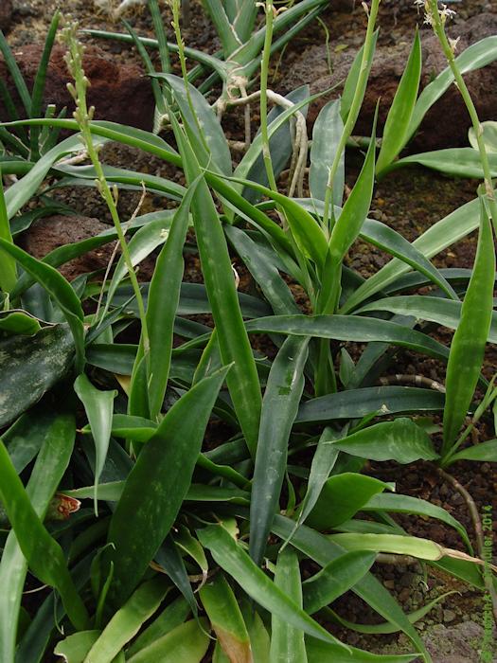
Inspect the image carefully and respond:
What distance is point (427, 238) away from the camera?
1.21 meters

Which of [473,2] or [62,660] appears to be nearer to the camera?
[62,660]

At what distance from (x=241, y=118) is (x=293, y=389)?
0.90 meters

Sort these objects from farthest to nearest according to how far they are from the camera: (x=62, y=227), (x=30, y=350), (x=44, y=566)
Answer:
(x=62, y=227) → (x=30, y=350) → (x=44, y=566)

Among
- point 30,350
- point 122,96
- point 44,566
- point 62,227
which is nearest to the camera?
point 44,566

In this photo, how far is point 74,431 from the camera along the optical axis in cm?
98

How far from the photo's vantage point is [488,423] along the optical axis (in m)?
1.24

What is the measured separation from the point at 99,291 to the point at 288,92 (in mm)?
811

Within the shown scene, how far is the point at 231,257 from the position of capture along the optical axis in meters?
1.34

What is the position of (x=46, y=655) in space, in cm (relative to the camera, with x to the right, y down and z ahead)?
(-26, 41, 93)

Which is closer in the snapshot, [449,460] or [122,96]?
[449,460]

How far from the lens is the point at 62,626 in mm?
894

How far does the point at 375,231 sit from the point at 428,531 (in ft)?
1.52

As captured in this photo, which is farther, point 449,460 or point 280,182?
point 280,182

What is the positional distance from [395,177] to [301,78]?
391mm

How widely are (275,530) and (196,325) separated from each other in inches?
15.3

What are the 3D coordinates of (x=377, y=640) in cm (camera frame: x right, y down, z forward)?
(17, 42, 98)

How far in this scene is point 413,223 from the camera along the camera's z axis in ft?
4.95

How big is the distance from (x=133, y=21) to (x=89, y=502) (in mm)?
1480

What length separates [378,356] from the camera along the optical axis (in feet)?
3.82

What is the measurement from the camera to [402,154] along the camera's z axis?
1.64 m

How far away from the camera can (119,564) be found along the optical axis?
2.91ft

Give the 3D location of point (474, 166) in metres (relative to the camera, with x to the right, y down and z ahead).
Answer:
(0.42, -0.31, 1.36)
